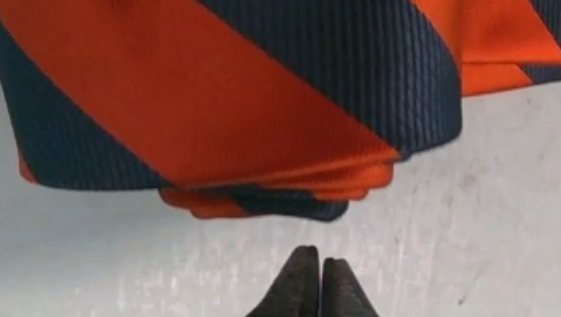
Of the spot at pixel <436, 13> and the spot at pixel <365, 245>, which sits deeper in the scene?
spot at pixel <365, 245>
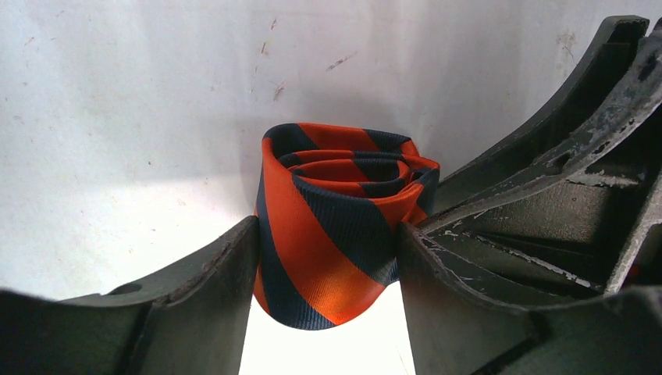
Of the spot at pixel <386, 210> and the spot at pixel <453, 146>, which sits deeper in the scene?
spot at pixel <453, 146>
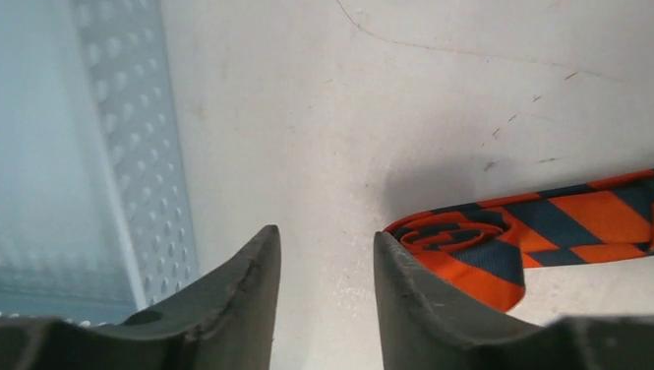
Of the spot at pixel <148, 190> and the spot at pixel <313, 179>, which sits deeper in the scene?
spot at pixel <313, 179>
